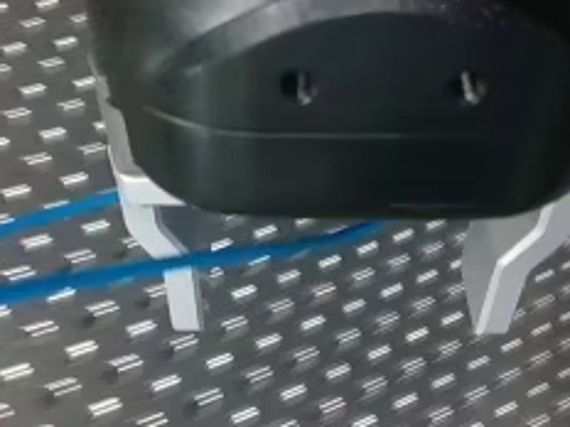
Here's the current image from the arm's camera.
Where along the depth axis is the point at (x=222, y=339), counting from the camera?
It's 251 mm away.
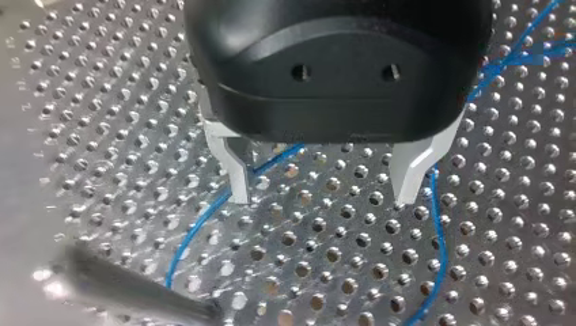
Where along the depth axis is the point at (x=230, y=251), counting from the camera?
It's 245 mm away.
